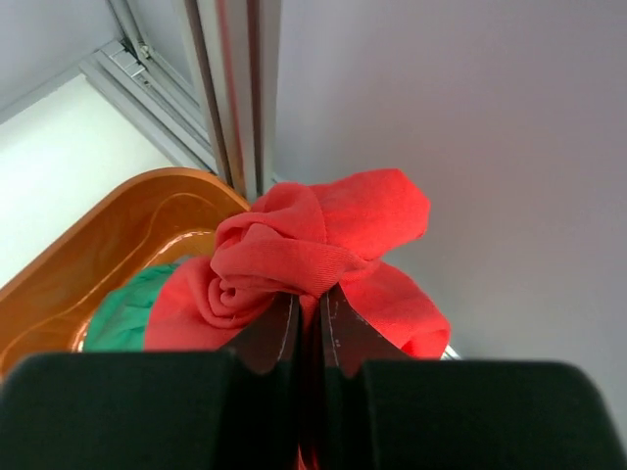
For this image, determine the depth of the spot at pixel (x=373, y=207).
approx. 13.6 centimetres
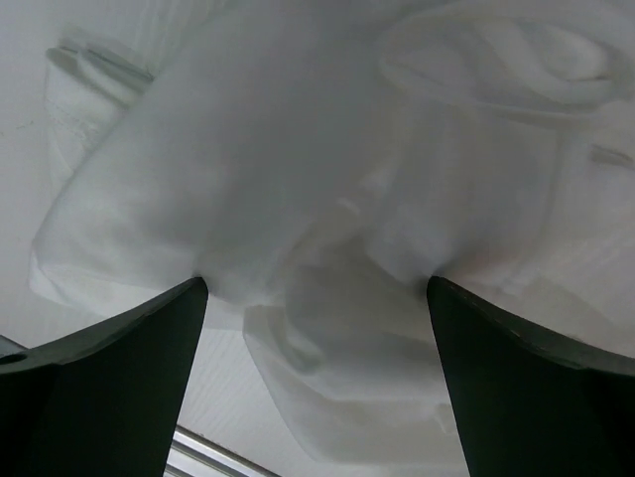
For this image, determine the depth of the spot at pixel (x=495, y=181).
approx. 14.4 centimetres
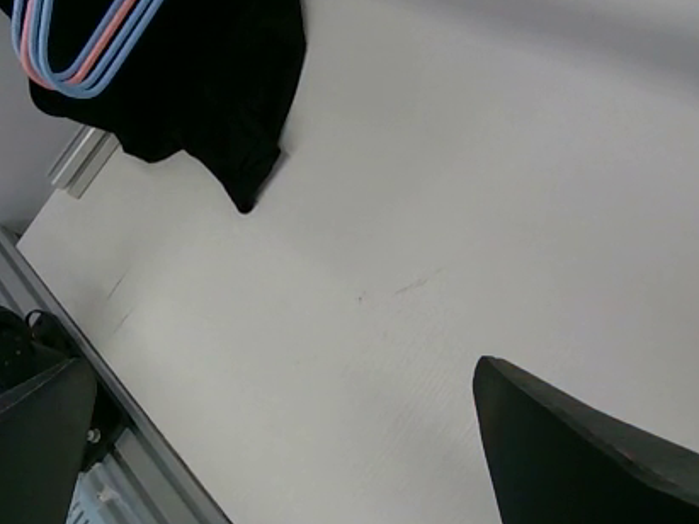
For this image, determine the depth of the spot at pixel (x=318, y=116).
approx. 63.6 centimetres
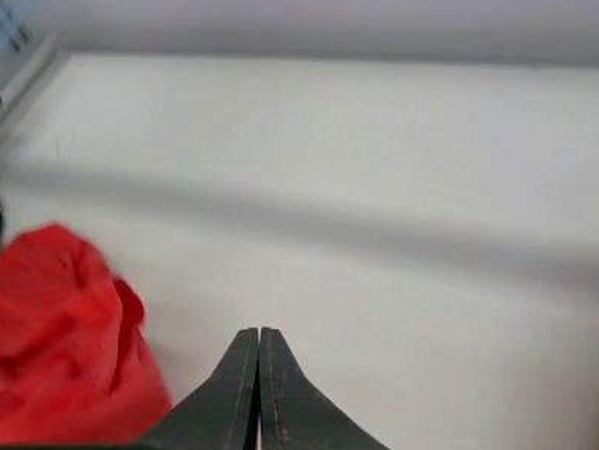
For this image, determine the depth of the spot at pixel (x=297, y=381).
approx. 10.7 centimetres
